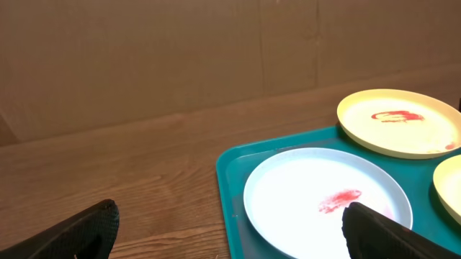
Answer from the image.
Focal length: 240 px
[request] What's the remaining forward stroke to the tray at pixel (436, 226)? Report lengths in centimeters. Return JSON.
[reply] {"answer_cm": 10.7}
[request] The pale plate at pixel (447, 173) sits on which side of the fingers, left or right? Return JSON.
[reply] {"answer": "right"}
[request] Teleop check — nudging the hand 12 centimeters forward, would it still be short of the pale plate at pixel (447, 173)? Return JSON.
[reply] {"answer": true}
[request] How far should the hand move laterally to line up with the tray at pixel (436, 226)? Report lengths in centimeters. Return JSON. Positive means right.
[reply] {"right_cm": 22.0}
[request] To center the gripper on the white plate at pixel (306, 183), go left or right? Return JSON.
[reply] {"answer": "right"}
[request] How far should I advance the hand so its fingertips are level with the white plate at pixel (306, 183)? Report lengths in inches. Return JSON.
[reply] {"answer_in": 7.4}
